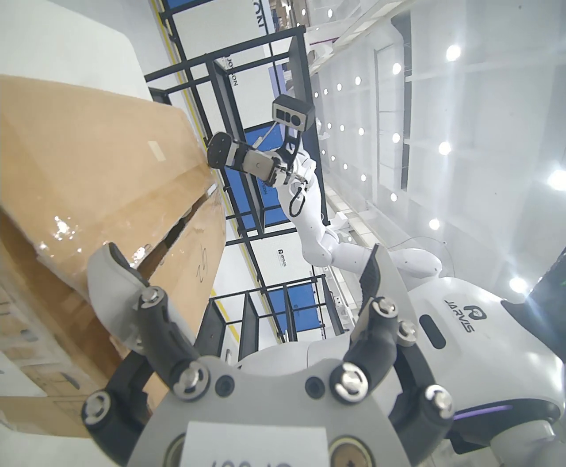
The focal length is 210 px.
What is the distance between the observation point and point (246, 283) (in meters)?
3.164

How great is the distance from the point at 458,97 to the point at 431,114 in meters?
0.596

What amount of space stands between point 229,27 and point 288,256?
2979mm

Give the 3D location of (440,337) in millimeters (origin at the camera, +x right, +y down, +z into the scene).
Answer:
(300, 177, 356)

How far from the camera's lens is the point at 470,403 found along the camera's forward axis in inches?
11.50

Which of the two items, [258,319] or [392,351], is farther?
[258,319]

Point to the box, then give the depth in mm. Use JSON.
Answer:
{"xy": [89, 169], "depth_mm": 126}

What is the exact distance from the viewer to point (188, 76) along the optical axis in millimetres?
2425

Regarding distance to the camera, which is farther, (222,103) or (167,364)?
(222,103)

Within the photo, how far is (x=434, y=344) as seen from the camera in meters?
0.359

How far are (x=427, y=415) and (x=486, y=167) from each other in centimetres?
558.1

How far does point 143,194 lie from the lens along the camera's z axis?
0.571 feet

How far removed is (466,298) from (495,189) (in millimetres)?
5071

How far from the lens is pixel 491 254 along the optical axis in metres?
3.829

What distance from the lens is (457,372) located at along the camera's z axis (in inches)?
12.32

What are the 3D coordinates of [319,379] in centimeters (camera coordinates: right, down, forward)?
(1.4, 4.0, 5.8)

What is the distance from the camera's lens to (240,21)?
2.146 metres

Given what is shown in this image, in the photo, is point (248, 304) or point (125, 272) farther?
point (248, 304)
